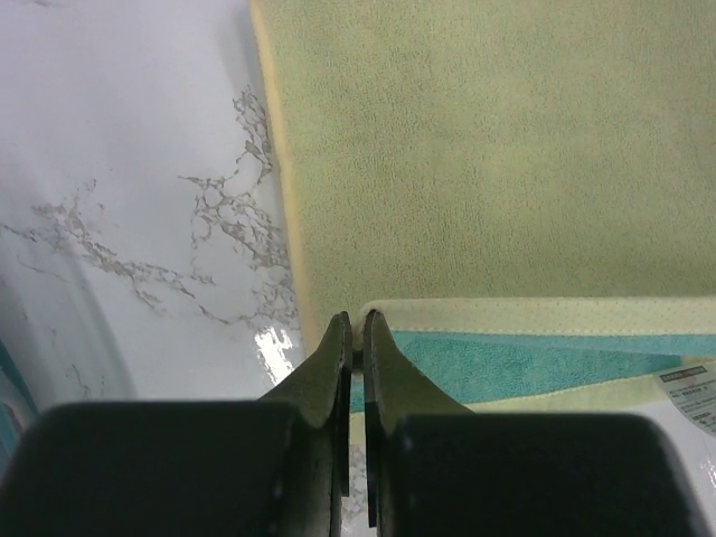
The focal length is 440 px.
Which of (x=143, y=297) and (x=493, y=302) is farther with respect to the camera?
(x=143, y=297)

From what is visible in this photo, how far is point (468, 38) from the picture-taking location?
0.220 metres

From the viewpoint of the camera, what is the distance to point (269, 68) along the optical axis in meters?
0.214

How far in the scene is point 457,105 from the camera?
0.729 ft

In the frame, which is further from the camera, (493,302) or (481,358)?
(481,358)

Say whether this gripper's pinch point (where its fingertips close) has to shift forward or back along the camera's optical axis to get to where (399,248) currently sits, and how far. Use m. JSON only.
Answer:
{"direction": "forward", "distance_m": 0.072}

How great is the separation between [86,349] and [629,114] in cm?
30.1

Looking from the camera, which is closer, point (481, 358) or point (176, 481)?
point (176, 481)

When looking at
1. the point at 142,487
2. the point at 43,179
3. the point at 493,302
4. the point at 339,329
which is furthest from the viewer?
the point at 43,179

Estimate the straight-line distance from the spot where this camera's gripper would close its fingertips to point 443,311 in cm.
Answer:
3.0

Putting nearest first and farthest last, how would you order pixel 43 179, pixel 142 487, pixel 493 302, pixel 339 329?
pixel 142 487 < pixel 339 329 < pixel 493 302 < pixel 43 179

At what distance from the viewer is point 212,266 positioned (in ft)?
0.714

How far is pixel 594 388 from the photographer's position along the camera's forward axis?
0.231 meters

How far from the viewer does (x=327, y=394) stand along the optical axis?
0.083m

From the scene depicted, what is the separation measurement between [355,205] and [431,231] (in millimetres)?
40

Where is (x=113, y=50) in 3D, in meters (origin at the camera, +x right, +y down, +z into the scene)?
(-0.123, -0.108, 0.213)

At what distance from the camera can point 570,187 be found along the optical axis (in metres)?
0.225

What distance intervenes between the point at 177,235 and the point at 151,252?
0.015 m

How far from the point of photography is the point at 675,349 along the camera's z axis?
189mm

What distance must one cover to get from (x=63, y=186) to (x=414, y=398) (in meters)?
0.215

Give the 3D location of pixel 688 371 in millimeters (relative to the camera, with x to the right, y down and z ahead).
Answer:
(170, 53, 228)

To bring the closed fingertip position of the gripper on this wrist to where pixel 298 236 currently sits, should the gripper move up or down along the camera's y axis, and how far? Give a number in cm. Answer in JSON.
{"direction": "up", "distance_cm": 3.5}

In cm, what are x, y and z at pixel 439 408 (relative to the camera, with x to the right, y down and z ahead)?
(1.3, 2.4, 7.7)

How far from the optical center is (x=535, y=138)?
0.737 ft

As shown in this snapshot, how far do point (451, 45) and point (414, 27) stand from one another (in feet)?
0.067

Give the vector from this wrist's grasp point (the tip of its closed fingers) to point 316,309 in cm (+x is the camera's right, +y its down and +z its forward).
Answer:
(-2.2, 0.1, 6.9)

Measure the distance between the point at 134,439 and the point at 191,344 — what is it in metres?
0.198
